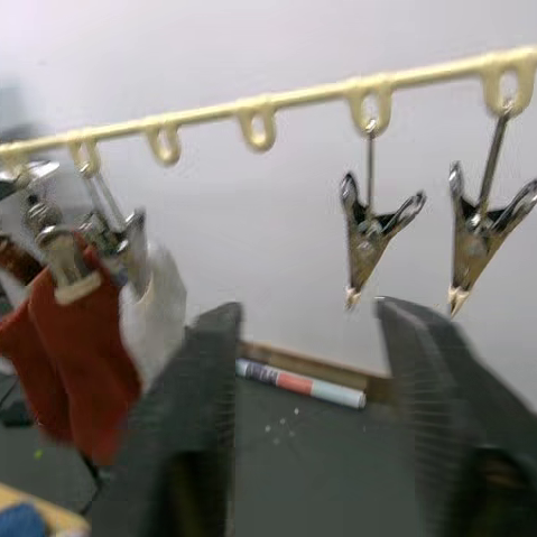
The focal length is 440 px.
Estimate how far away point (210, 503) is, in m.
0.065
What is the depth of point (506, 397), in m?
0.069
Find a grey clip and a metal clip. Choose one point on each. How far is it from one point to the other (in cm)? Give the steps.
Grey clip: at (471, 250), depth ≈ 17.4 cm
Metal clip: at (369, 231), depth ≈ 18.8 cm
Gap across the image ≈ 3.9 cm
Depth gap = 18.8 - 17.4 = 1.4 cm
Total distance = √(gap across the image² + depth gap²) = √(3.9² + 1.4²) = 4.1 cm
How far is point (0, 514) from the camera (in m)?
0.307
